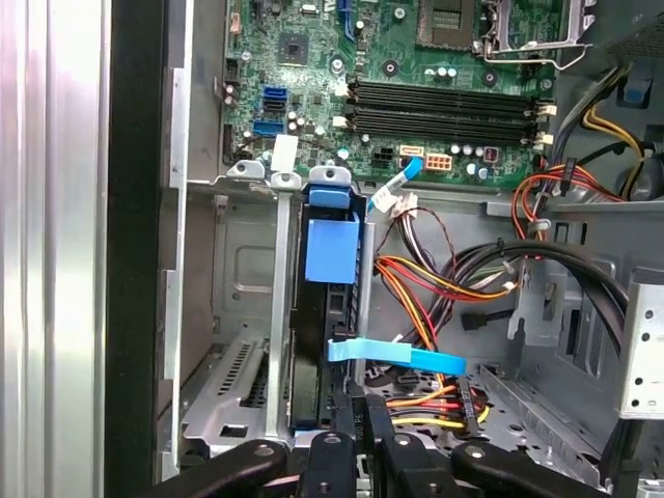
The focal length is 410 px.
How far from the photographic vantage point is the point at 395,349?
16.9cm

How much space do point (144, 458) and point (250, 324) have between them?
17.3cm

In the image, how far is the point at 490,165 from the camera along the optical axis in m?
0.31

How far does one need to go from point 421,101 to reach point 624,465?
0.25m

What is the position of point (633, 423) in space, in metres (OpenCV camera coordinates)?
(0.147, 0.083, 0.198)

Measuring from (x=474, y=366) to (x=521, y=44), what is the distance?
0.26m

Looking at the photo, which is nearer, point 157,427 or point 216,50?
point 157,427

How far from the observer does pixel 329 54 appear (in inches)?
11.89

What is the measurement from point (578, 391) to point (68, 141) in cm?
40.7

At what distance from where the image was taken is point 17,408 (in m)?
0.33

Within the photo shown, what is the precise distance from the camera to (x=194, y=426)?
186 mm

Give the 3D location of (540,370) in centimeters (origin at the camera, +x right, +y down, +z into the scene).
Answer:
(15.6, 8.8, 30.6)

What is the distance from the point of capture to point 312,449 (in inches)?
4.23

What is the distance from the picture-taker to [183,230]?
160mm

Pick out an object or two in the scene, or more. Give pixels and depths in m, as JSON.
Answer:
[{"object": "disk", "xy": [313, 347], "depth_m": 0.180}, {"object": "flat blue ribbon", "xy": [399, 356], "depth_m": 0.168}, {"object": "blue plastic rail", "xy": [332, 247], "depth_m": 0.172}]

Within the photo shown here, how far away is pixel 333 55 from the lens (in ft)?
0.99

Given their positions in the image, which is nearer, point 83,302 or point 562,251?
point 562,251

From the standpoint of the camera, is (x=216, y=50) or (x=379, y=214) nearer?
(x=216, y=50)
